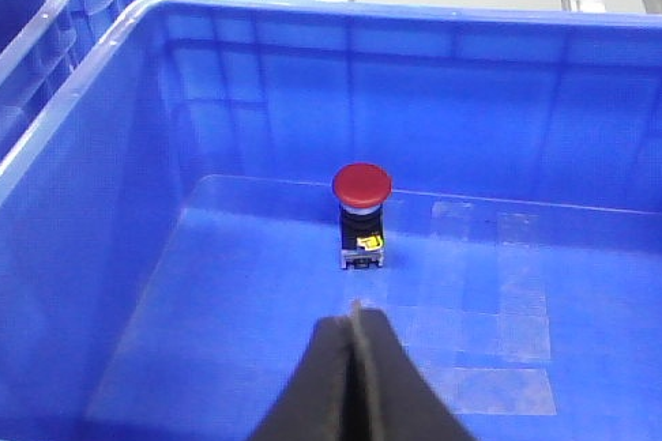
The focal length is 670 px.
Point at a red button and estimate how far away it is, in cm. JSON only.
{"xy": [363, 184], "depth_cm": 43.7}
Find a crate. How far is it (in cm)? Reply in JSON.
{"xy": [117, 306], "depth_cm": 43.4}
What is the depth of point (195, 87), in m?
0.494
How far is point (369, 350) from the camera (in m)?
0.097
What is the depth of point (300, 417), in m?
0.081
